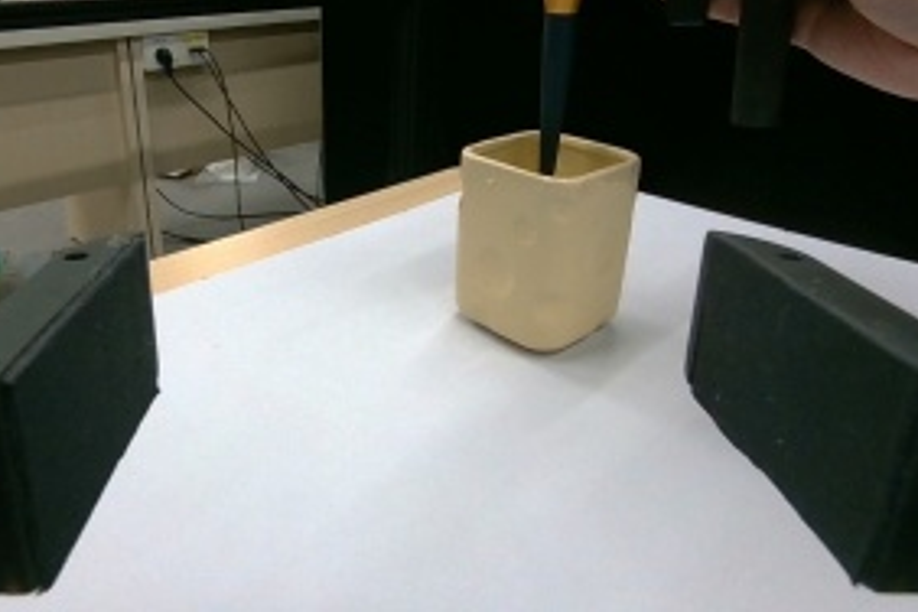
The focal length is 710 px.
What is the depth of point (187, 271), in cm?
54.8
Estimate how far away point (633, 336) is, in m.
0.431
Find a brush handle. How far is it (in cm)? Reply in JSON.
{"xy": [561, 24], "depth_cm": 37.1}
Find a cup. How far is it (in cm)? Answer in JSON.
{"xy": [542, 222], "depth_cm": 37.8}
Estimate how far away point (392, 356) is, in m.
0.412
